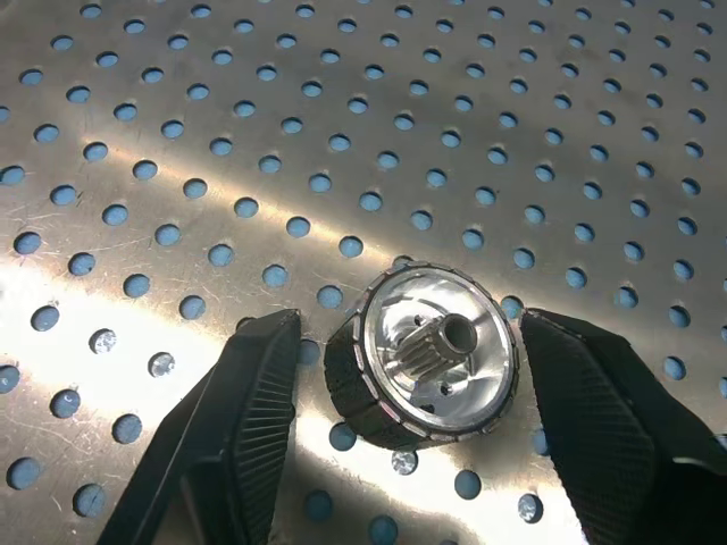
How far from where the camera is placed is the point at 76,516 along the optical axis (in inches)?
3.76

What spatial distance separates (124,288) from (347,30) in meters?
0.124

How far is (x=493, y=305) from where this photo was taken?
98 mm

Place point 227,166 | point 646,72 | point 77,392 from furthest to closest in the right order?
point 646,72, point 227,166, point 77,392

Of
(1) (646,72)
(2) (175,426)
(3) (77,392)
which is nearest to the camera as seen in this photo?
(2) (175,426)

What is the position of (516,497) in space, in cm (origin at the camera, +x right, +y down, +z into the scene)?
(4.0, 5.6, 10.9)

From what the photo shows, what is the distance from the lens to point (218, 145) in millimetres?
140

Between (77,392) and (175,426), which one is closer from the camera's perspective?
(175,426)

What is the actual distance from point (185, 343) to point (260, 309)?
21mm

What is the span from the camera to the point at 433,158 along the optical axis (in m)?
0.148

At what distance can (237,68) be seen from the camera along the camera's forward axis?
153 mm

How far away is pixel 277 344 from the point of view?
0.288 feet

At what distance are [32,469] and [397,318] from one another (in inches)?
3.44

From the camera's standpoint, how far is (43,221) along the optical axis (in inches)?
4.78

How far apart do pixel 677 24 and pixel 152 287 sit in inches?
9.41

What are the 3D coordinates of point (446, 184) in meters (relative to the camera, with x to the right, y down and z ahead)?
(0.029, -0.028, 0.145)

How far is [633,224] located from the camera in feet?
0.486

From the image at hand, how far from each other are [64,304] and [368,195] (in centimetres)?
8.9

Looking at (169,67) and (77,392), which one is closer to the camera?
(77,392)

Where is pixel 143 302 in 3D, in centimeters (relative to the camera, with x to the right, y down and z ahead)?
(-5.5, 0.8, 11.6)

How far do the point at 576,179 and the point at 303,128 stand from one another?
0.094 metres

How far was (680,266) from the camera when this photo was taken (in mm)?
145

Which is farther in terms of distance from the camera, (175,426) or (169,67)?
(169,67)
